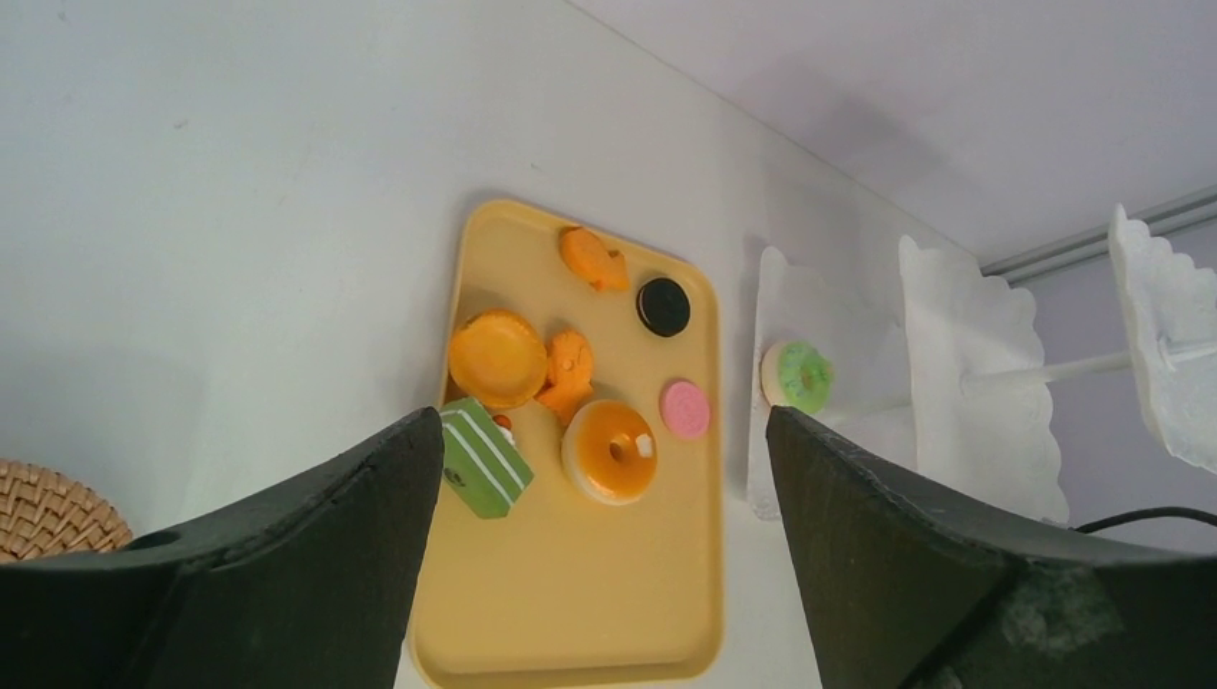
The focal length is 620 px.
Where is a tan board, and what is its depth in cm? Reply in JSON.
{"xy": [569, 599], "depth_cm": 38.6}
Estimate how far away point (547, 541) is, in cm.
38.9
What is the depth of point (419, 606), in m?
0.34
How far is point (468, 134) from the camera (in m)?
0.44
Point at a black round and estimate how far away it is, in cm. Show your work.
Pixel: (660, 294)
Opposite edges: (663, 277), (663, 336)
Span in pixels = 336 − 277 = 59 px
Real span ≈ 4.8 cm
Depth = focal length × real span / span in pixels = 620 × 4.8 / 59 = 50.4 cm
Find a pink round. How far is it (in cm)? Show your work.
Pixel: (682, 401)
Opposite edges: (685, 381), (685, 438)
Span in pixels = 438 − 381 = 57 px
Real span ≈ 4.5 cm
Depth = focal length × real span / span in pixels = 620 × 4.5 / 57 = 48.9 cm
